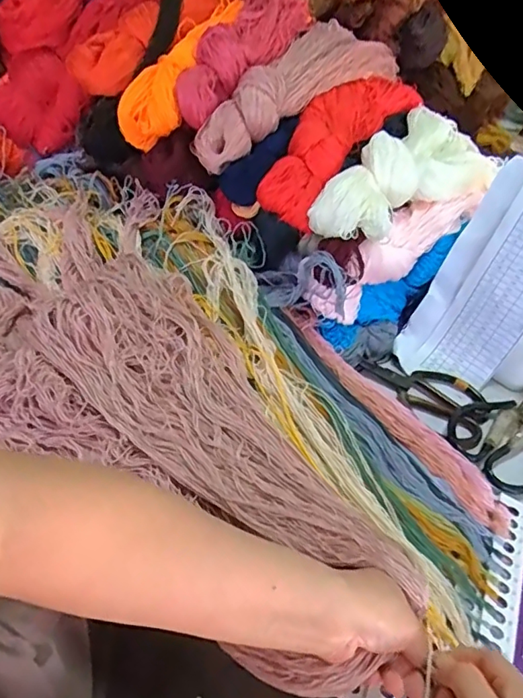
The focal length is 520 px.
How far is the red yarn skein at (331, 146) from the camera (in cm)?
64.4
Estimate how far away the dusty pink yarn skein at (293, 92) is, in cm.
66.5
